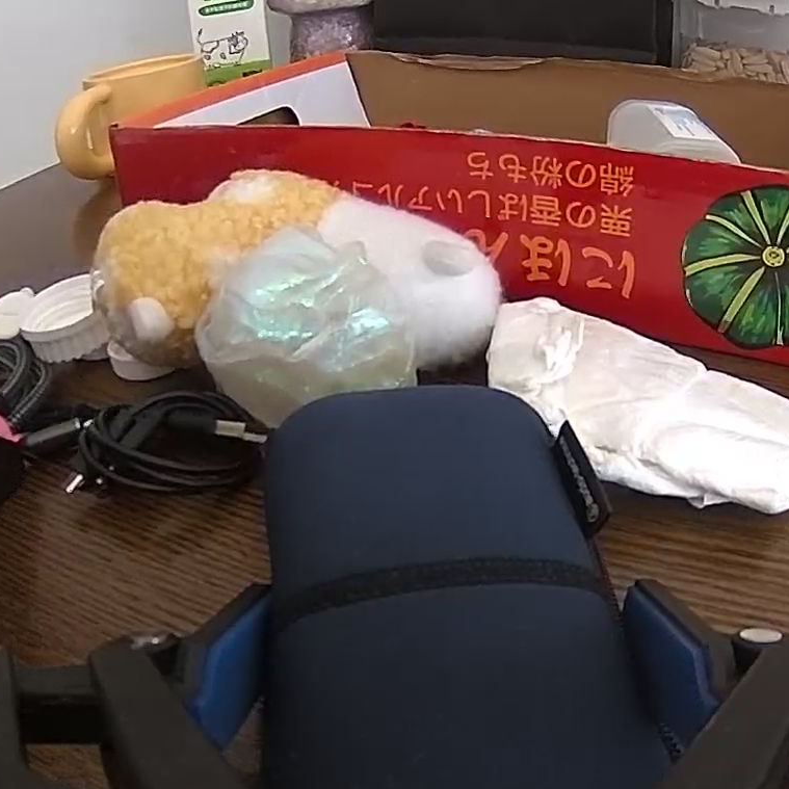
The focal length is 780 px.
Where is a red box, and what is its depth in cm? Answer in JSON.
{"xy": [761, 256], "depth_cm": 23.8}
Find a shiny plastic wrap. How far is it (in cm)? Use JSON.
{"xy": [305, 321], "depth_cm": 19.1}
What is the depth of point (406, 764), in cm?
9.9
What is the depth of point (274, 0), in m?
0.638
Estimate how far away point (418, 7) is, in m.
0.612
